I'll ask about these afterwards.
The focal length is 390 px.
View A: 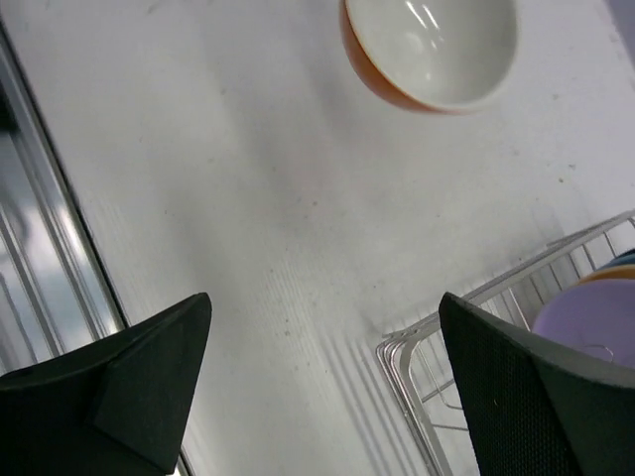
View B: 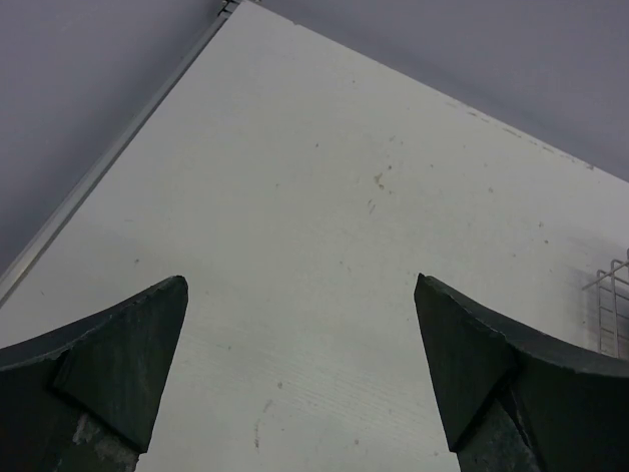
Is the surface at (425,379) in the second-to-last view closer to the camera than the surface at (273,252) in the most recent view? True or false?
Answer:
true
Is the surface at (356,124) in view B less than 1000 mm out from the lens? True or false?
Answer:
true
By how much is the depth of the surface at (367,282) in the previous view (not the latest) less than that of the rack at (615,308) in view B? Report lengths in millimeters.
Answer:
156
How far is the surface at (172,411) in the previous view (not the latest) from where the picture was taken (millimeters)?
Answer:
111
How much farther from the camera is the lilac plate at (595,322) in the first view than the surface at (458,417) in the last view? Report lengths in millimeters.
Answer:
236
